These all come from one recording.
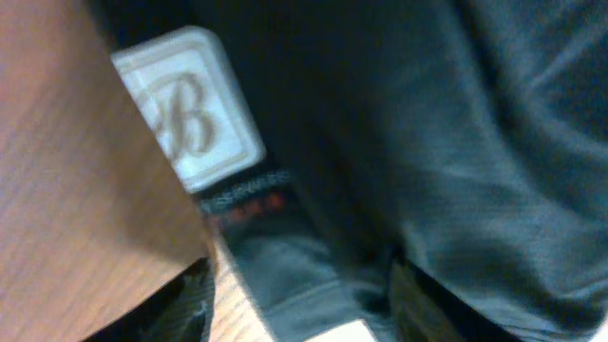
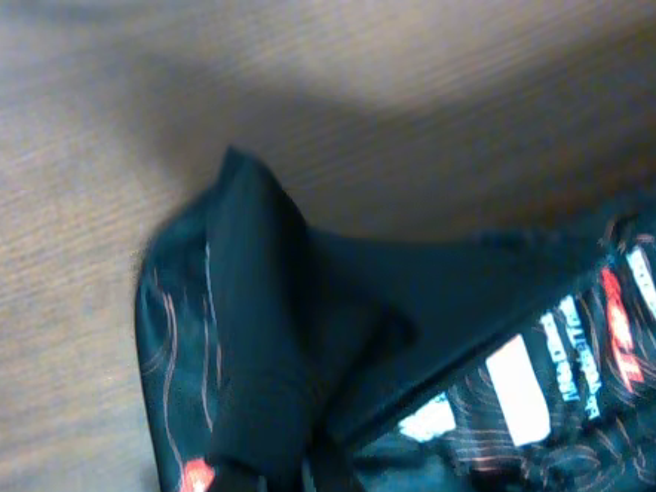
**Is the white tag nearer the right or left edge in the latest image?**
right

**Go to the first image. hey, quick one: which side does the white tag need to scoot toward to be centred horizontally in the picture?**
right

